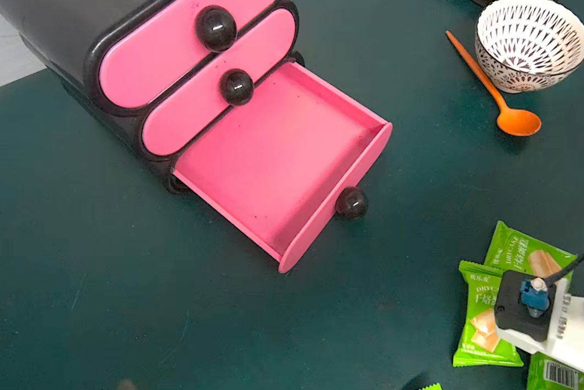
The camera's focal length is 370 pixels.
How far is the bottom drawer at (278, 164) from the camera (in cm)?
35.5
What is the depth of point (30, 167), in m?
0.42
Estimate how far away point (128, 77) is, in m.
0.26
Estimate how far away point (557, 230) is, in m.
0.36
